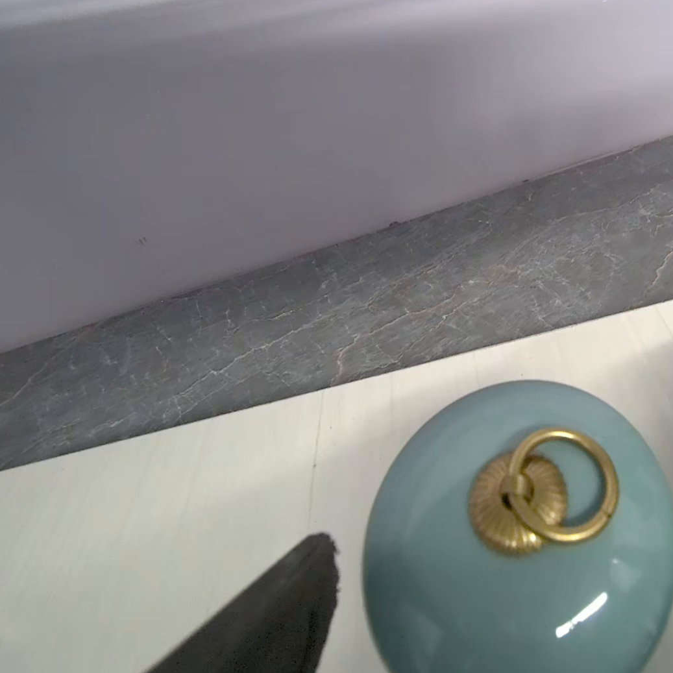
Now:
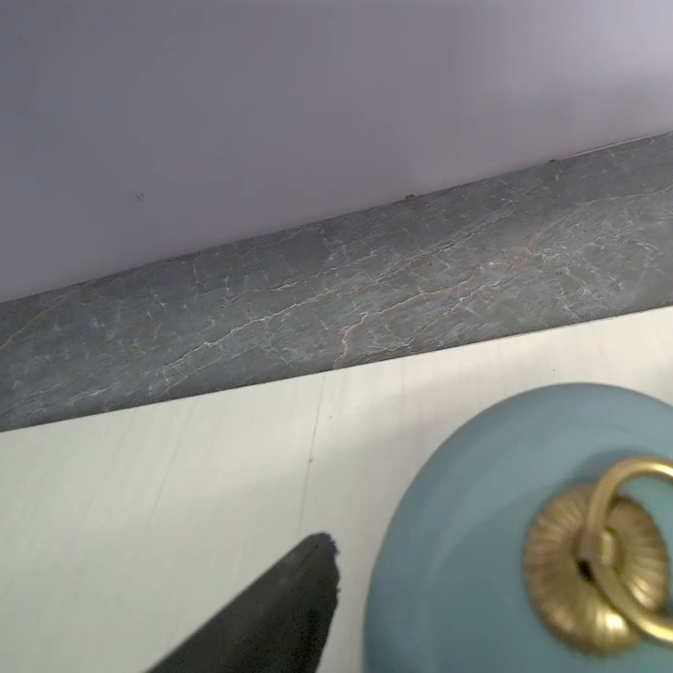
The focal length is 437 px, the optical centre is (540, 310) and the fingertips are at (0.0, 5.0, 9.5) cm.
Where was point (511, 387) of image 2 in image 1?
[475, 388]
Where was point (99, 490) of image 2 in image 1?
[132, 503]
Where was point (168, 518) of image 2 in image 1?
[194, 522]
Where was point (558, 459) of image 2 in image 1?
[494, 435]
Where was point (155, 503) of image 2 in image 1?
[183, 512]
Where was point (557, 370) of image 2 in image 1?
[524, 374]
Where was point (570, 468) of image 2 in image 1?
[502, 440]
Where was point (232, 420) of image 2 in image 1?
[242, 437]
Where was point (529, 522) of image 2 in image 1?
[474, 477]
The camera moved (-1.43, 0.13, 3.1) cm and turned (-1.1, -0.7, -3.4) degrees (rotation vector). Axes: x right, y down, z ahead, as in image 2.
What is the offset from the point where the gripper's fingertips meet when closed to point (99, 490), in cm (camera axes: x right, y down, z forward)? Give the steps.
Match in image 1: (132, 503)
Lens distortion: small
Corrected for the turn = (132, 503) rotated by (1.1, 0.7, 3.4) degrees = (135, 467)
Parallax in x = 135 - 99 = 36 px
Pixels from centre = 135 - 540 = -405 px
Depth = (focal length × move right - pixels from centre × move ahead) / parallax = (437 × (-1.43) - (-405) × 3.1) / 36 = (-624.91 - (-1255.5)) / 36 = 630.59 / 36 = 17.5 cm
Right of the camera ≈ -17.7 cm
Down from the camera ≈ 6.8 cm
Offset = (right, down, depth) - fingertips = (-17.7, 6.8, 17.5) - (0.0, 5.0, 9.5) = (-17.7, 1.8, 8.0) cm
Would closing now pinch that exact spot? no
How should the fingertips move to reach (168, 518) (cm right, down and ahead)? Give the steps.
Match in image 1: (194, 522)
Lens distortion: small, but non-square pixels can throw off triangulation
Depth ≈ 15.9 cm
Right of the camera ≈ -13.6 cm
Down from the camera ≈ 7.1 cm
Offset = (right, down, depth) - fingertips = (-13.6, 7.1, 15.9) - (0.0, 5.0, 9.5) = (-13.6, 2.1, 6.4) cm
Would closing now pinch that exact spot? no
